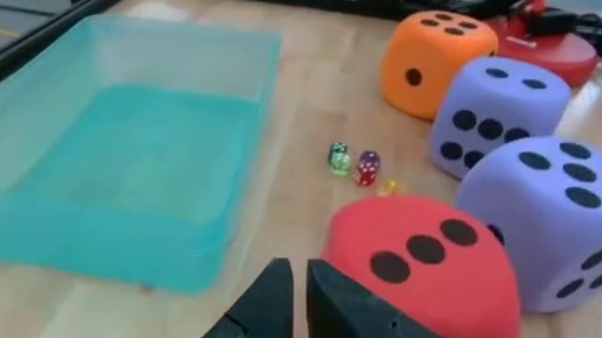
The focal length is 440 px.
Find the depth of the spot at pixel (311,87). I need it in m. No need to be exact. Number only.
0.48

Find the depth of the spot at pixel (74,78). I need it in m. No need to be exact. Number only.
0.39

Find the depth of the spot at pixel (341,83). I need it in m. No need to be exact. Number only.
0.49

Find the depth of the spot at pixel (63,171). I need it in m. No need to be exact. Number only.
0.33

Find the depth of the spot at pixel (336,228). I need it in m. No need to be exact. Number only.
0.21

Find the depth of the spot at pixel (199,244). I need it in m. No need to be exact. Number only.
0.23

